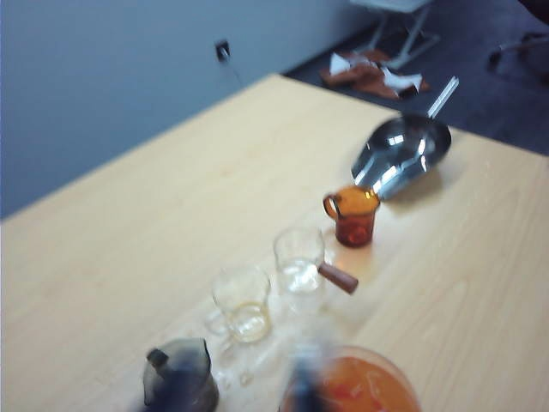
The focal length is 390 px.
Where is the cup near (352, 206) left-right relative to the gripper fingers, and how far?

Looks like 0.096 metres right.

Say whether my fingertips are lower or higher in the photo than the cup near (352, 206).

In the photo, the fingertips appear lower than the cup near (352, 206).

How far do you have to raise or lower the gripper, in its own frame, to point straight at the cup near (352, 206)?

Move 0.162 metres down.

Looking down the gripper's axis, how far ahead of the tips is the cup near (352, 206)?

Something like 0.374 metres.

